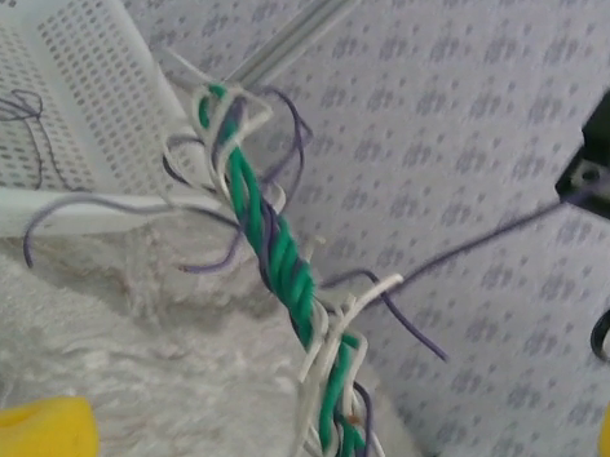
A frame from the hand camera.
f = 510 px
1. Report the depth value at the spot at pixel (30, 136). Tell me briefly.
Somewhere near 487 millimetres.
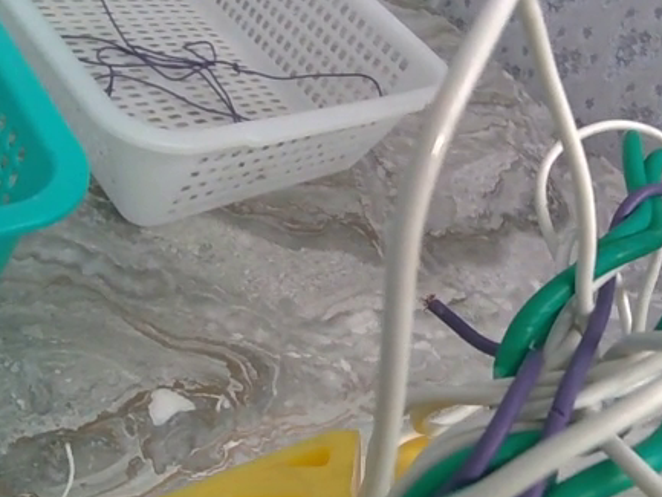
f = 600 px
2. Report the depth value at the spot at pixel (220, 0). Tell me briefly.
Somewhere near 548 millimetres.
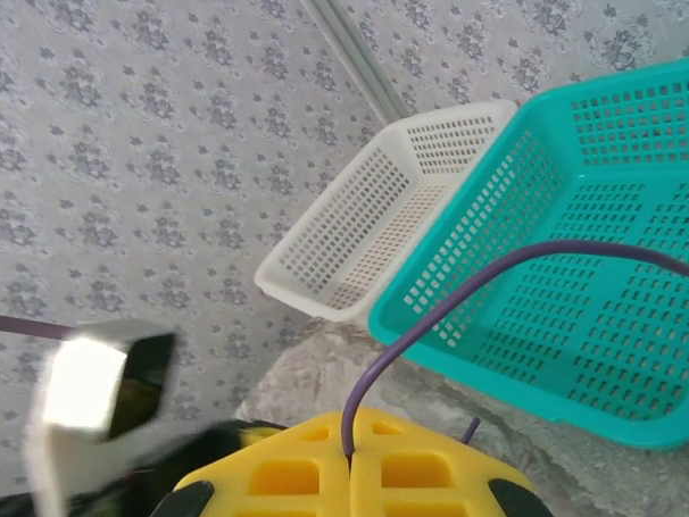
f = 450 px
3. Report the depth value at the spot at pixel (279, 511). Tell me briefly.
Somewhere near 58 millimetres.
